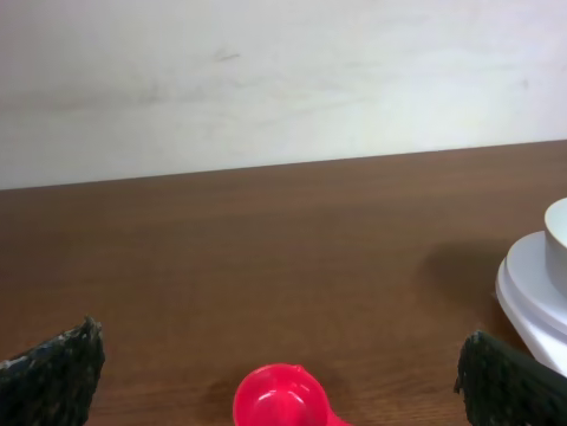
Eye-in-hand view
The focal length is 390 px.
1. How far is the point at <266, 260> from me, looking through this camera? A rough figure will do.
41 centimeters
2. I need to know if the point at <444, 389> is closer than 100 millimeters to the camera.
no
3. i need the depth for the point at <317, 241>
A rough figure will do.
43 centimeters
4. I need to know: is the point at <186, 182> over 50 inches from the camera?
no
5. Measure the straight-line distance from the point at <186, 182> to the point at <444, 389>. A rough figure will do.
45 centimeters
